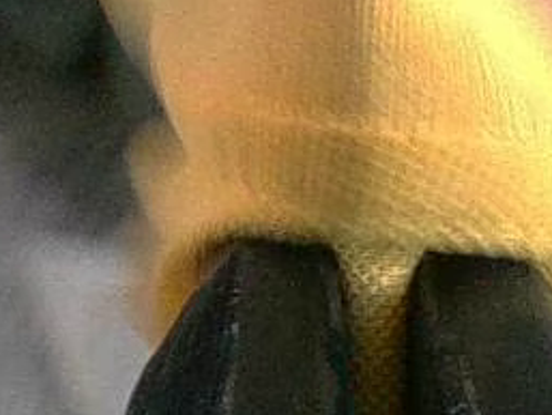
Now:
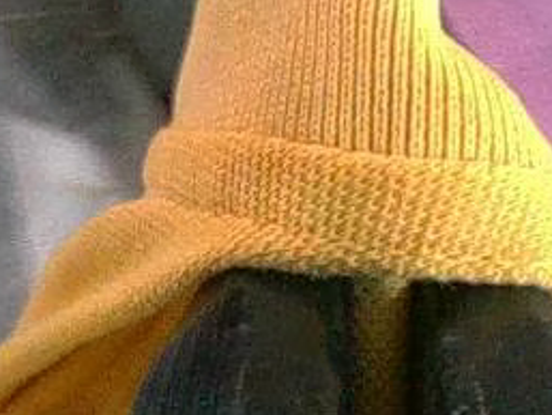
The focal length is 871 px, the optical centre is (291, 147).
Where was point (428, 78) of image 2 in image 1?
moved
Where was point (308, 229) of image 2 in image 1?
moved
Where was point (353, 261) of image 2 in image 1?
moved
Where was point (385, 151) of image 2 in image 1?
moved
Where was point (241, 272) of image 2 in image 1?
on the gripper
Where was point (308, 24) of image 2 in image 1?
moved
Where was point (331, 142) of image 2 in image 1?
moved
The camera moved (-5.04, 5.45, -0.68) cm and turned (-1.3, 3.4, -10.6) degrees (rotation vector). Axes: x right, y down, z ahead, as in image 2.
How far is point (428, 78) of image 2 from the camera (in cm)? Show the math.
Match in image 1: it moved, so can't triangulate
Depth ≈ 8.2 cm
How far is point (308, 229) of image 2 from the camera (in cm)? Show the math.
Match in image 1: it moved, so can't triangulate
Depth ≈ 7.6 cm
